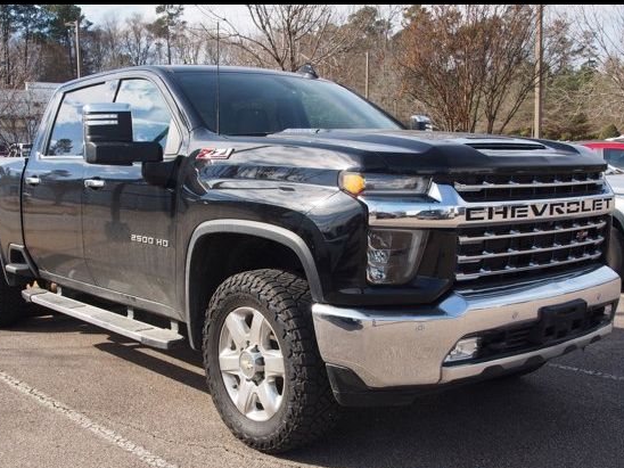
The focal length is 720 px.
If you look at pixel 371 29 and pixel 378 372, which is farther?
pixel 371 29

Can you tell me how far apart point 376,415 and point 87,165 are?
2.49 m

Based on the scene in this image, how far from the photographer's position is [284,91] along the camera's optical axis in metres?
4.77

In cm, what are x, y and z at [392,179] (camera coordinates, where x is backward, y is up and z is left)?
(-318, 24, -35)

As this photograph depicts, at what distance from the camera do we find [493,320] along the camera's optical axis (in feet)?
10.5

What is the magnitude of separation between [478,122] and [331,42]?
22.2 feet

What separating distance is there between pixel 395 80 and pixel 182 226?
13567mm

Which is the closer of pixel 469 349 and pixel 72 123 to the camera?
pixel 469 349

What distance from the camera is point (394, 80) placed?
17.5 metres

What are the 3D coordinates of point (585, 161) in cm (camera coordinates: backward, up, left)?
(-388, 38, -145)

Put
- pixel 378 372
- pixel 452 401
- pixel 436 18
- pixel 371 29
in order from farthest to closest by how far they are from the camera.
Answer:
1. pixel 371 29
2. pixel 436 18
3. pixel 452 401
4. pixel 378 372

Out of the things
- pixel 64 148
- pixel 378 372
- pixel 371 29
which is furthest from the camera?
pixel 371 29

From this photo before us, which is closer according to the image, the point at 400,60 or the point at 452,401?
the point at 452,401

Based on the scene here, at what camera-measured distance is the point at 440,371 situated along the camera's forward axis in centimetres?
313

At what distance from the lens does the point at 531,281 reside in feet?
11.6

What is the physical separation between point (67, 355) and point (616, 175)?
6.23 meters

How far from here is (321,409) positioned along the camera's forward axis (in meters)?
3.41

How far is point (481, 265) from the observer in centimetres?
333

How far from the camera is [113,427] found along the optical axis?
13.2 feet

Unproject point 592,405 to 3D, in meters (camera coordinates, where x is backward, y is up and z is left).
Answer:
(-4.33, -1.02, -1.67)

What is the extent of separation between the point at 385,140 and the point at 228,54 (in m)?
9.41

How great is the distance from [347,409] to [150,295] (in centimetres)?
136

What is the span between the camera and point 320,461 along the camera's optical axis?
3.55 m
